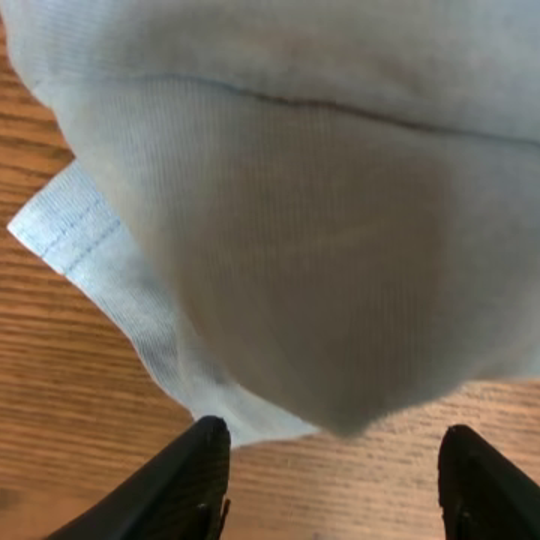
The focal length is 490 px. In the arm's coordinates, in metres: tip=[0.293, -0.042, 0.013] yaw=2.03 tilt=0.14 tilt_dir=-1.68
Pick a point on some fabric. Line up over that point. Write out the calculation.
Fabric: pixel (444, 194)
Going straight down, the gripper lands at: (343, 390)
Error right in the image ~ 0.019 m
Error up in the image ~ 0.046 m
Image right, in the arm's axes = (cos(yaw), sin(yaw)) = (cos(2.03), sin(2.03)) = (-0.443, 0.896)
Image up, in the arm's axes = (-sin(yaw), cos(yaw)) = (-0.896, -0.443)
Move = error right * image right + error up * image up = 0.019 * (-0.443, 0.896) + 0.046 * (-0.896, -0.443) = (-0.050, -0.003) m
Goal = tip + move = (0.293, -0.042) + (-0.050, -0.003) = (0.243, -0.045) m
Distance to move = sqrt((-0.050)**2 + (-0.003)**2) = 0.050 m
Already lined up (within 0.02 m)? 0.050 >= 0.02, so no
